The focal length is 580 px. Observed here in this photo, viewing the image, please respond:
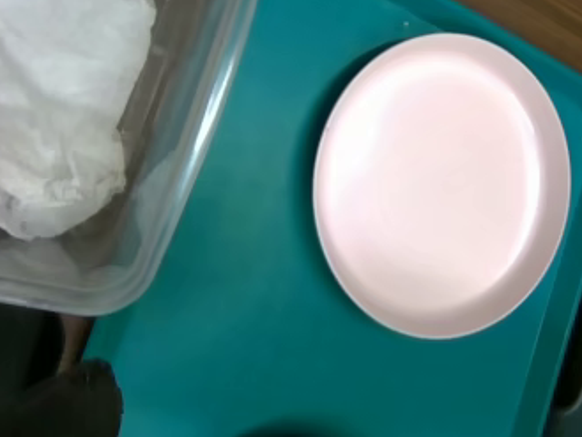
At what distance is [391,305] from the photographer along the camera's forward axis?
0.352 meters

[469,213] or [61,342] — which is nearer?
[61,342]

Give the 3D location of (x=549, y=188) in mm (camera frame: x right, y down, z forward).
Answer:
(178, -20, 373)

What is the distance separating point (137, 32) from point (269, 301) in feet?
0.516

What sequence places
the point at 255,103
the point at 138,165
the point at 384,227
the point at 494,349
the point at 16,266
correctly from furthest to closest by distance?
the point at 494,349 → the point at 384,227 → the point at 255,103 → the point at 138,165 → the point at 16,266

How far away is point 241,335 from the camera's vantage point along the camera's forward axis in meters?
0.334

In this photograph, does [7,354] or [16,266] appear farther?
[7,354]

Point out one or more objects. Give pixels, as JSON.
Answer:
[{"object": "clear tub", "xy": [202, 133]}]

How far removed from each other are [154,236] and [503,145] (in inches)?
9.91

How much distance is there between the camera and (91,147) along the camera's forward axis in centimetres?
28.0

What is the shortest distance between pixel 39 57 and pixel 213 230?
11.7cm

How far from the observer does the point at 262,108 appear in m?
0.324

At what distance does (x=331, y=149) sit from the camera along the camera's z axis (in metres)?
0.330

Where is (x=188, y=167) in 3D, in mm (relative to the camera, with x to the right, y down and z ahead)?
(-35, -18, 210)

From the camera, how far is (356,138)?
337mm

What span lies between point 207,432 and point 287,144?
0.542 ft

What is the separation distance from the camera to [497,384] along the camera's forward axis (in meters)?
0.392

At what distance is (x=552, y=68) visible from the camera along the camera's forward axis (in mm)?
363
